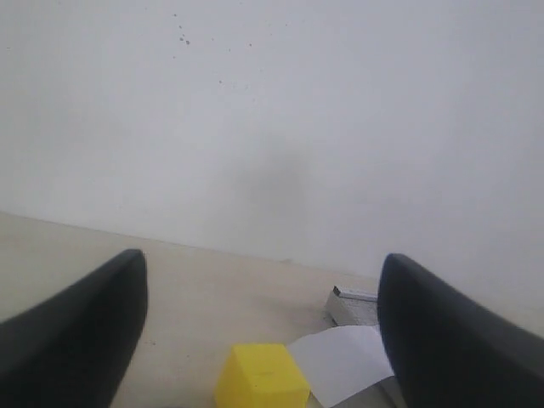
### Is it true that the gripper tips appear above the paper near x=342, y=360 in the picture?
Yes.

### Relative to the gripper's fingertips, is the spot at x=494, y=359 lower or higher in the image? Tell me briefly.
The spot at x=494, y=359 is lower in the image.

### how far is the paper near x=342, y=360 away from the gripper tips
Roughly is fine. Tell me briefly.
That's about 17 inches.

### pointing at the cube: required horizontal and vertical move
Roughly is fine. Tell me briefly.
Correction is 0 inches left and 9 inches down.

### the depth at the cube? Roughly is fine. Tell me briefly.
About 15 inches.

